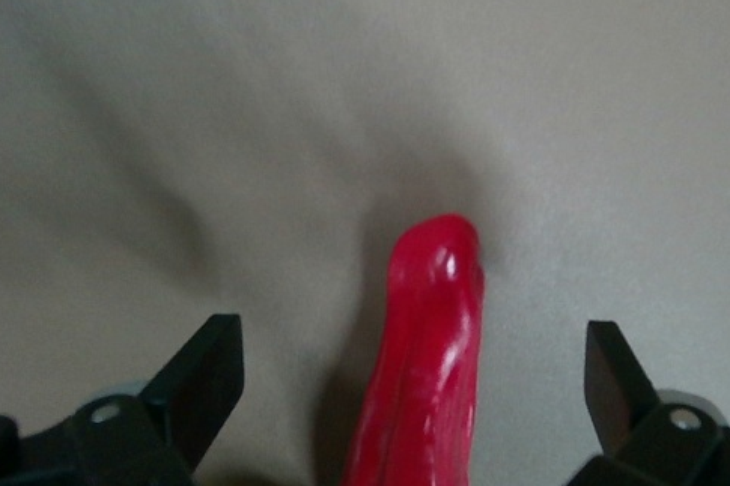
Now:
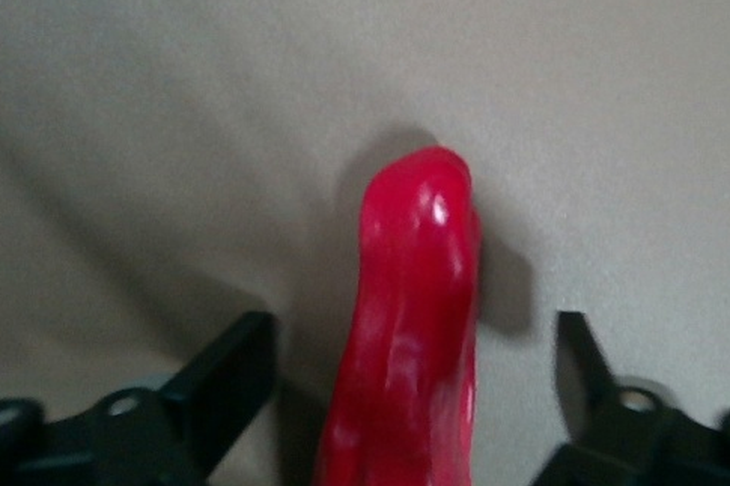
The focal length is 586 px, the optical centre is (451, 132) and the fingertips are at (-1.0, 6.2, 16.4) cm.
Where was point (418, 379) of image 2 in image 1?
[427, 402]
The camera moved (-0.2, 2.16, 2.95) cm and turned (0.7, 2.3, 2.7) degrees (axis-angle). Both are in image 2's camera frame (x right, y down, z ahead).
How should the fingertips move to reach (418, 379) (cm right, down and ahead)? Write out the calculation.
Same point in image 1: (427, 402)
Lens distortion: small
Without the rotation = (427, 402) rotated by (-0.7, -2.3, -2.7) degrees = (416, 413)
Shift in y = 413 − 379 = 34 px
Pixels from centre = 413 − 132 = 281 px
Depth = (focal length × move down − pixels from centre × move ahead) ÷ shift = (586 × 2.16 − 281 × 2.95) ÷ 34 = (1265.76 − 828.95) ÷ 34 = 436.81 ÷ 34 = 12.8 cm
Right of the camera = (x − centre x) × depth ÷ focal length = (418 − 451) × 12.8 ÷ 586 = -0.7 cm
Down from the camera = (y − centre y) × depth ÷ focal length = (379 − 132) × 12.8 ÷ 586 = 5.4 cm
From the fingertips = (right, down, depth) − fingertips = (-0.7, 5.4, 12.8) − (-1.0, 6.2, 16.4) = (0.3, -0.8, -3.6) cm
Is that point where the fingertips would close? maybe
